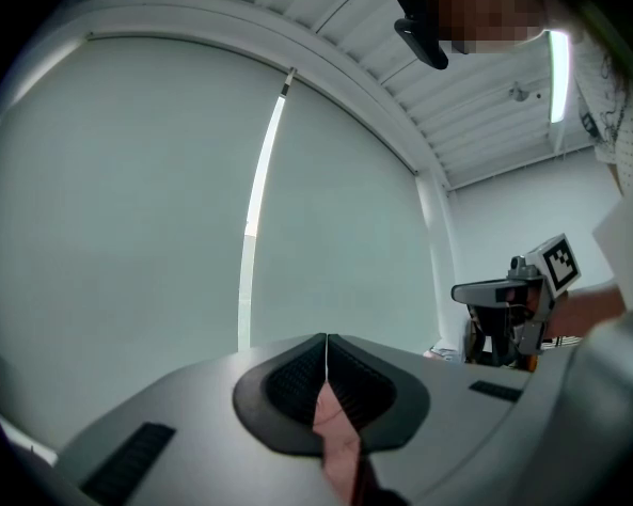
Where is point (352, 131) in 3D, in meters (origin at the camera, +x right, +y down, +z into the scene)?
(0.267, -0.920, 1.042)

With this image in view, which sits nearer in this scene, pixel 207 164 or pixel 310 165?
pixel 207 164

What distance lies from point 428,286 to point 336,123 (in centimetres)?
152.3

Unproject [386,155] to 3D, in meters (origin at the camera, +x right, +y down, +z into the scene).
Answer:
(0.654, -0.925, 1.313)

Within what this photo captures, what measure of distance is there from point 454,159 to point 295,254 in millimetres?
2768

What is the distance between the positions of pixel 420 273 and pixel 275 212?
1.22 m

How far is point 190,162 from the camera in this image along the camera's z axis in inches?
15.74

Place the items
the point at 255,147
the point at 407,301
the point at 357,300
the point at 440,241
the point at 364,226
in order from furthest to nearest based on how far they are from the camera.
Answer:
the point at 440,241 → the point at 407,301 → the point at 364,226 → the point at 357,300 → the point at 255,147

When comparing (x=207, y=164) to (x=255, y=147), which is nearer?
(x=207, y=164)

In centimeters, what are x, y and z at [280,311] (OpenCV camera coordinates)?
(-11.8, 18.9, 49.9)

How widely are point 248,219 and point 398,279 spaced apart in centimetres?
91.8

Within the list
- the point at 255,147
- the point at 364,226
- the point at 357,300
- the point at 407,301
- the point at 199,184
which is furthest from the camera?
the point at 407,301

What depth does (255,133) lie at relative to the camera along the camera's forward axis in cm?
55.9

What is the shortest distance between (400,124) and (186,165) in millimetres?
1745

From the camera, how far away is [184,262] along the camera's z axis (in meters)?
0.36

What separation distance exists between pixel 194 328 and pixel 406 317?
1.11 m

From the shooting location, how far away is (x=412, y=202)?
1421 mm

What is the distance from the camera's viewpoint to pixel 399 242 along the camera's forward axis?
41.63 inches

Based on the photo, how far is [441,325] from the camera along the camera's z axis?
4.215 ft

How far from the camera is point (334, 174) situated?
0.80 m

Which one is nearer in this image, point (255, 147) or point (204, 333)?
point (204, 333)

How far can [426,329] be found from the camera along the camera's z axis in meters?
1.10

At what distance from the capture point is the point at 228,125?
0.49 m
